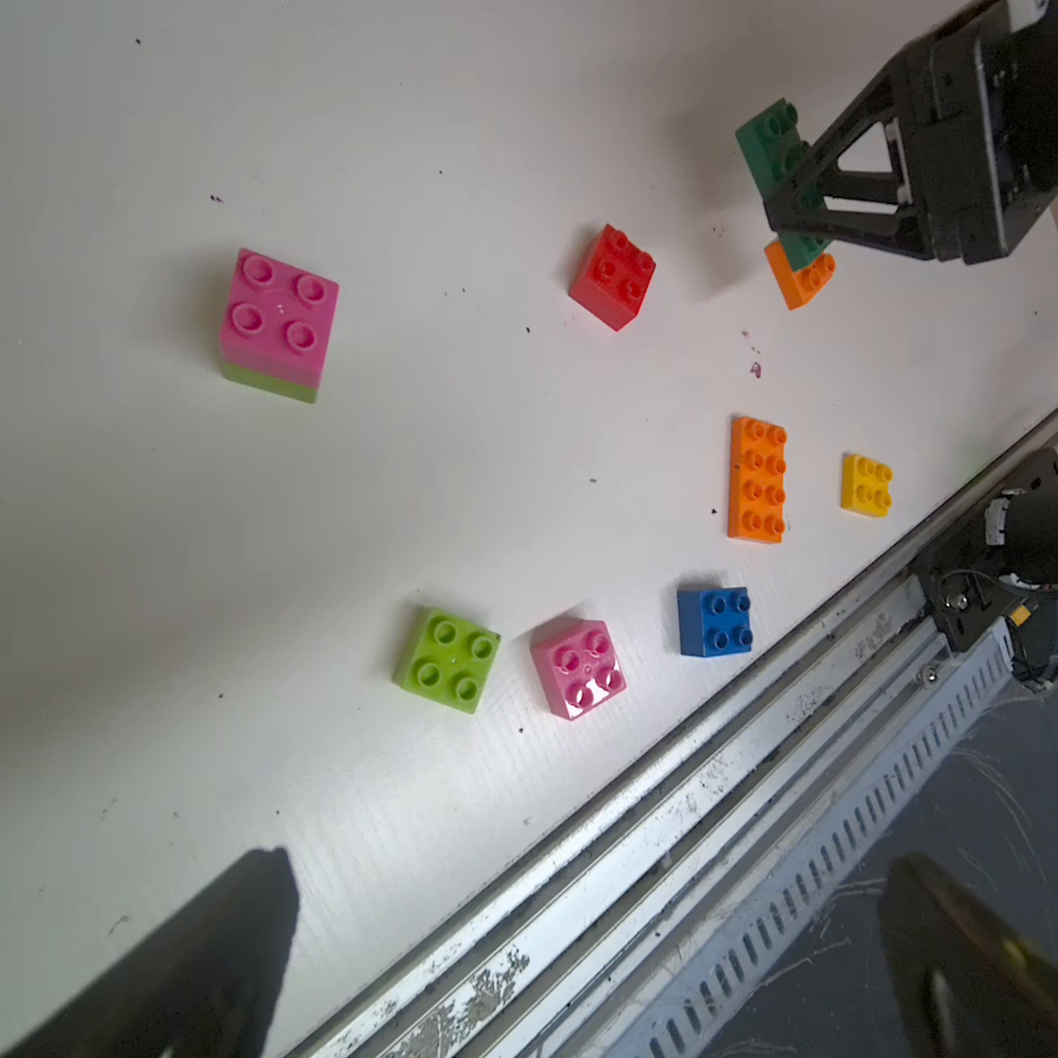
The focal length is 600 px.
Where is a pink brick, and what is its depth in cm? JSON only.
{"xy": [274, 336], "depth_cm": 20.2}
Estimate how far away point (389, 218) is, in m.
0.259
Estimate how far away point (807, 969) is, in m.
0.324
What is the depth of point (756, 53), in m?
0.372
